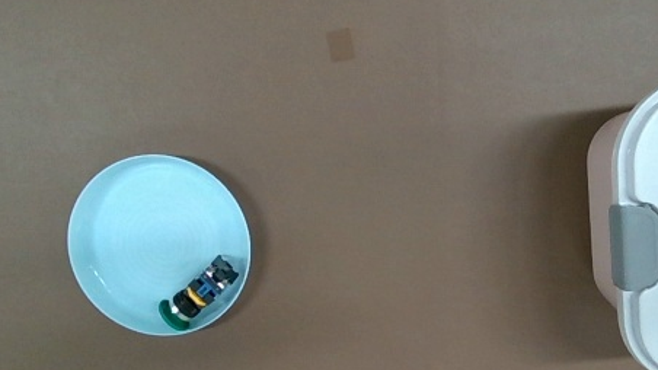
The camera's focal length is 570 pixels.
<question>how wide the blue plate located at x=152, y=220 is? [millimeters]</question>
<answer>About 182 mm.</answer>
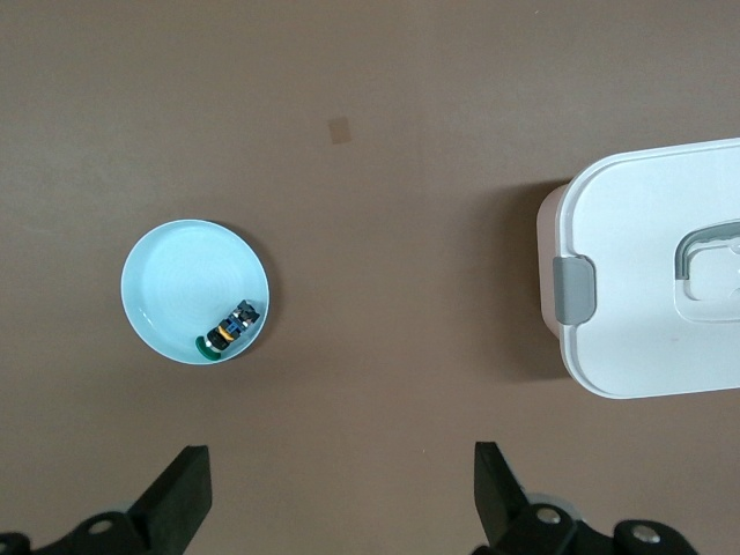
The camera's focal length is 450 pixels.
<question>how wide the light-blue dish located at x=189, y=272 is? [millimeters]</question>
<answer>About 184 mm.</answer>
